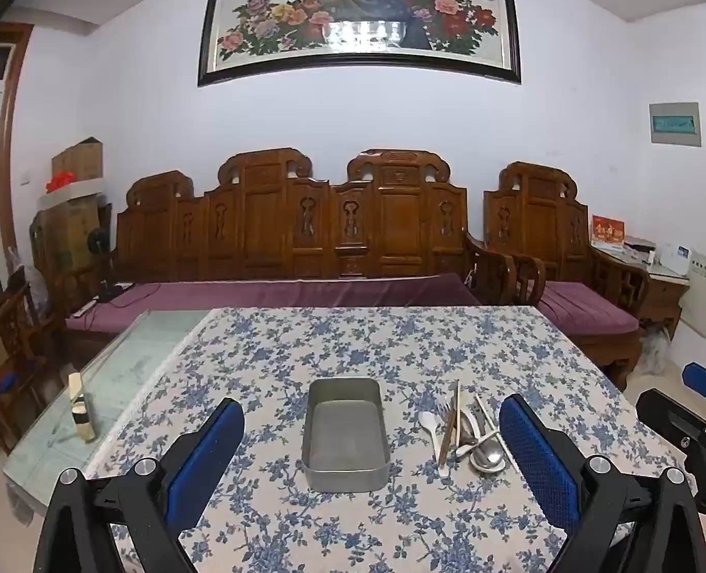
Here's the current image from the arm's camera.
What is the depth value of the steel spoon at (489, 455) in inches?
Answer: By my estimate, the steel spoon at (489, 455) is 15.6in from the camera.
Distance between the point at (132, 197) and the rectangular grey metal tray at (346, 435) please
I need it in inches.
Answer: As the crow flies, the point at (132, 197) to the rectangular grey metal tray at (346, 435) is 76.5in.
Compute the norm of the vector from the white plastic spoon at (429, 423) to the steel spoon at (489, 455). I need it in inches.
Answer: The distance of the white plastic spoon at (429, 423) from the steel spoon at (489, 455) is about 4.7in.
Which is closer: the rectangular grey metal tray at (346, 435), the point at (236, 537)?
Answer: Comparing the rectangular grey metal tray at (346, 435) and the point at (236, 537), the smaller distance from the camera belongs to the point at (236, 537).
